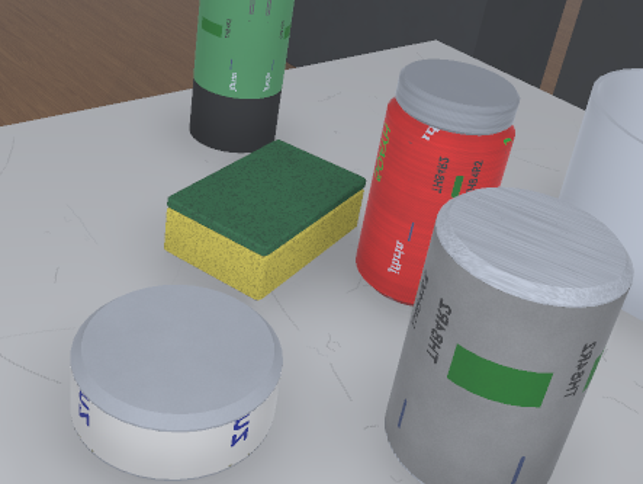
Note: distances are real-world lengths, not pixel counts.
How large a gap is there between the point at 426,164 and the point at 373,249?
0.062 m

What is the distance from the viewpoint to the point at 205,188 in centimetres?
44.3

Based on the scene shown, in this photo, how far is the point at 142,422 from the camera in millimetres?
307

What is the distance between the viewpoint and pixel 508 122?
0.390m

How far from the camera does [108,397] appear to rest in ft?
1.020

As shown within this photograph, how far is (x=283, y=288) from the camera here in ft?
1.436

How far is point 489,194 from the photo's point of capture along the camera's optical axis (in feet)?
1.069

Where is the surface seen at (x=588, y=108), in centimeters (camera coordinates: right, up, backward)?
(15.8, 7.9, -48.3)

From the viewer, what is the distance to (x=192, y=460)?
0.318m

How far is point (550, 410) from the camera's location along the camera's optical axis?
1.011ft

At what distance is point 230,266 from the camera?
1.389 ft

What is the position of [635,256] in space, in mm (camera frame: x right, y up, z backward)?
(171, -8, -451)

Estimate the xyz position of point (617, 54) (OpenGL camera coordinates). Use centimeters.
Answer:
(35.7, 22.6, -98.0)

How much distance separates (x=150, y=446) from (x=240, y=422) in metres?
0.034
